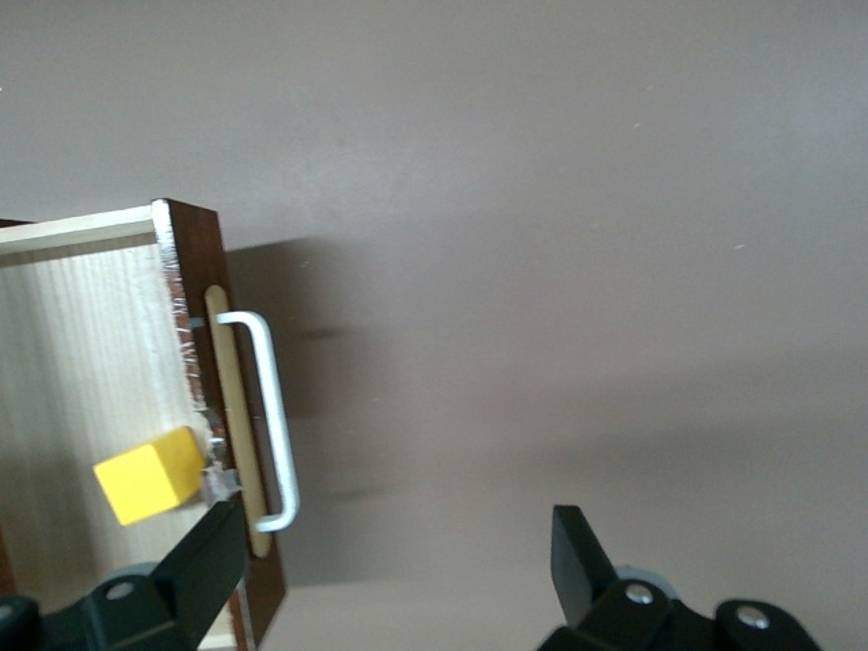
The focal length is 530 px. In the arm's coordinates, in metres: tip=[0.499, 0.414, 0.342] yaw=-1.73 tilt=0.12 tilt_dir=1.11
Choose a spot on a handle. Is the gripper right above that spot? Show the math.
Handle: pixel (263, 349)
Going straight down, the gripper lands at: (465, 359)
Error right in the picture ≈ -0.136 m
Error up in the picture ≈ 0.030 m
Picture right, in the arm's axes = (cos(yaw), sin(yaw)) = (cos(-1.73), sin(-1.73)) = (-0.159, -0.987)
Picture up, in the arm's axes = (-sin(yaw), cos(yaw)) = (0.987, -0.159)
Move = error right × picture right + error up × picture up = -0.136 × (-0.159, -0.987) + 0.030 × (0.987, -0.159) = (0.051, 0.129) m
New position = tip + move = (0.499, 0.414) + (0.051, 0.129) = (0.550, 0.543) m
Distance to move = √(0.051² + 0.129²) = 0.139 m
Lined up (within 0.02 m)? 0.139 ≥ 0.02, so no
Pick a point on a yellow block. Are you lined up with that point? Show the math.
Yellow block: pixel (152, 478)
Going straight down, the gripper lands at: (465, 359)
Error right in the picture ≈ -0.215 m
Error up in the picture ≈ -0.061 m
Picture right, in the arm's axes = (cos(yaw), sin(yaw)) = (cos(-1.73), sin(-1.73)) = (-0.159, -0.987)
Picture up, in the arm's axes = (-sin(yaw), cos(yaw)) = (0.987, -0.159)
Move = error right × picture right + error up × picture up = -0.215 × (-0.159, -0.987) + (-0.061) × (0.987, -0.159) = (-0.026, 0.222) m
New position = tip + move = (0.499, 0.414) + (-0.026, 0.222) = (0.473, 0.636) m
Distance to move = √((-0.026)² + 0.222²) = 0.224 m
Lined up (within 0.02 m)? 0.224 ≥ 0.02, so no
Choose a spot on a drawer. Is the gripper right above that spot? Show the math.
Drawer: pixel (110, 331)
Going straight down, the gripper lands at: (465, 359)
Error right in the picture ≈ -0.273 m
Error up in the picture ≈ 0.041 m
Picture right, in the arm's axes = (cos(yaw), sin(yaw)) = (cos(-1.73), sin(-1.73)) = (-0.159, -0.987)
Picture up, in the arm's axes = (-sin(yaw), cos(yaw)) = (0.987, -0.159)
Move = error right × picture right + error up × picture up = -0.273 × (-0.159, -0.987) + 0.041 × (0.987, -0.159) = (0.084, 0.263) m
New position = tip + move = (0.499, 0.414) + (0.084, 0.263) = (0.583, 0.677) m
Distance to move = √(0.084² + 0.263²) = 0.276 m
Lined up (within 0.02 m)? 0.276 ≥ 0.02, so no
